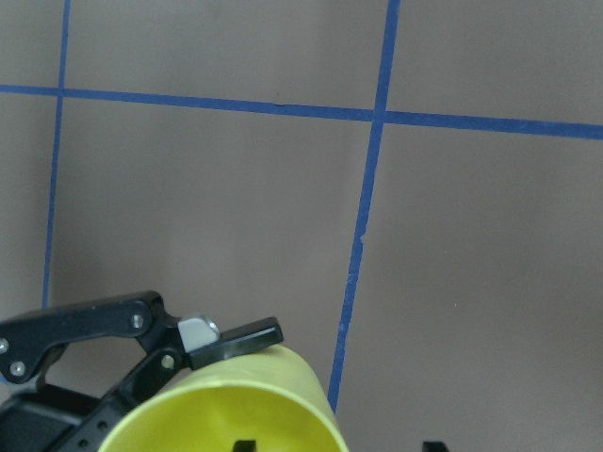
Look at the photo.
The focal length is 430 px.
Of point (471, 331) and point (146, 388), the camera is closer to point (146, 388).
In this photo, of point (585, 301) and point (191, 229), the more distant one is point (191, 229).
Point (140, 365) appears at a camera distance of 19.4 cm.
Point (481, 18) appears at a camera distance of 32.8 cm.
